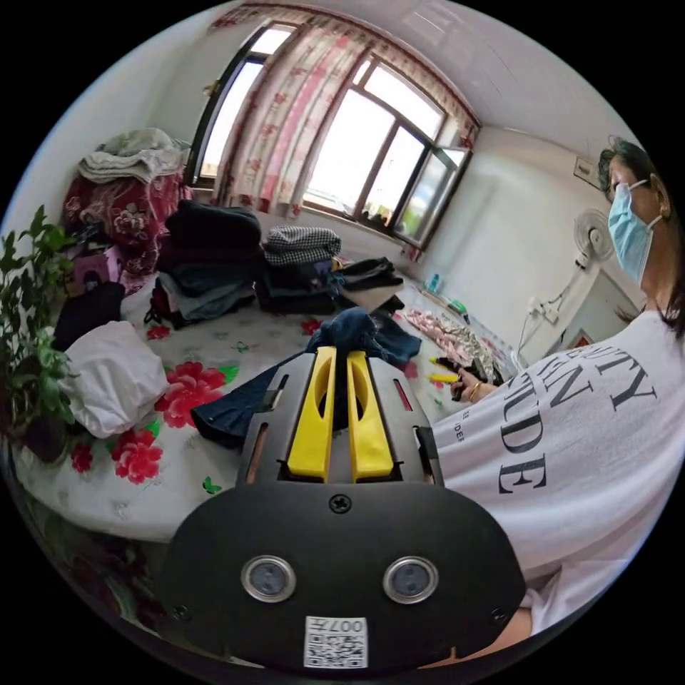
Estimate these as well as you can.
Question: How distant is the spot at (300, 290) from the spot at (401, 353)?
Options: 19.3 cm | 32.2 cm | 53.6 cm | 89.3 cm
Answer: 53.6 cm

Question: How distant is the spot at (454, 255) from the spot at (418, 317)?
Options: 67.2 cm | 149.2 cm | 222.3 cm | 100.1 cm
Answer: 149.2 cm

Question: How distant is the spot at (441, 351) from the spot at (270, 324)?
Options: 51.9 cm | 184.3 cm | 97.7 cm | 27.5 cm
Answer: 97.7 cm

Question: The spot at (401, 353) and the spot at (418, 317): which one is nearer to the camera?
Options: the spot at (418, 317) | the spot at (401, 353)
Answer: the spot at (401, 353)

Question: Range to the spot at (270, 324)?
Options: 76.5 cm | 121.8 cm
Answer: 76.5 cm

